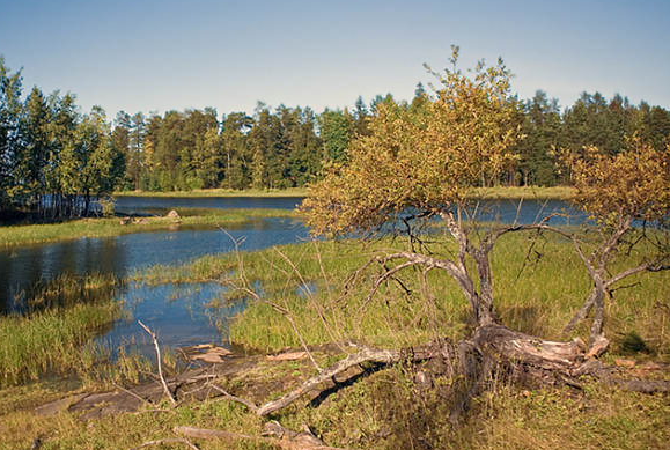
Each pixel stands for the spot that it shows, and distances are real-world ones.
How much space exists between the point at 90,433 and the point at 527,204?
136ft

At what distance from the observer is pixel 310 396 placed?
8800 mm

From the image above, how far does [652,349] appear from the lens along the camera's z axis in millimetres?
10336

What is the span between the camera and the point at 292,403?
336 inches

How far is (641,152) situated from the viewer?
11756mm

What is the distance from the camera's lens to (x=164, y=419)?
843cm

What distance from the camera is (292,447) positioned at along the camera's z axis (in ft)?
23.0

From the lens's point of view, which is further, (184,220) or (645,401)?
(184,220)

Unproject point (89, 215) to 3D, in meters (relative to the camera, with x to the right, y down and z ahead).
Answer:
(-21.94, -0.81, 49.40)

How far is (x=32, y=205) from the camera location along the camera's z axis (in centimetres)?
5048

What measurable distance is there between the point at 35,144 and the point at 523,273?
134 ft

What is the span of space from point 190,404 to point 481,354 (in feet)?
14.5

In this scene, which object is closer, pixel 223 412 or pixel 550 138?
pixel 223 412

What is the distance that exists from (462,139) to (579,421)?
508 cm

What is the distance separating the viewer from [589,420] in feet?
23.8

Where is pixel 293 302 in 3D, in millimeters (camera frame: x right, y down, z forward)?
(-1228, 2213, 16606)

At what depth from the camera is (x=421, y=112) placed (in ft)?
42.0

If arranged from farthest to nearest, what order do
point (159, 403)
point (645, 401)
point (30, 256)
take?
1. point (30, 256)
2. point (159, 403)
3. point (645, 401)

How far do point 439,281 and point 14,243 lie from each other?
2689cm

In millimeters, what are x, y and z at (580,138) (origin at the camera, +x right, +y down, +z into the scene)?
(10149, -3668, 25011)

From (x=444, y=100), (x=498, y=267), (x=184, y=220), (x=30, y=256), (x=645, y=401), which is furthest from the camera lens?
(x=184, y=220)

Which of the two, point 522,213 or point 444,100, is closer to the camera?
point 444,100

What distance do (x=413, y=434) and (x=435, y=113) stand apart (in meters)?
6.29
